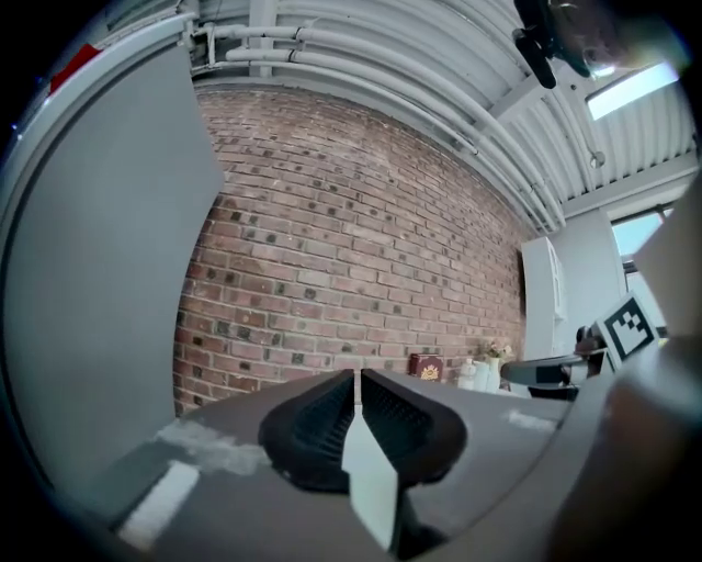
How far back from the lens is point (x=344, y=218)?
=> 65.6 cm
Estimate depth: point (x=421, y=201).
=> 81.5 cm
Give the depth of point (x=400, y=163) relative to the camera.
=> 81.8 cm
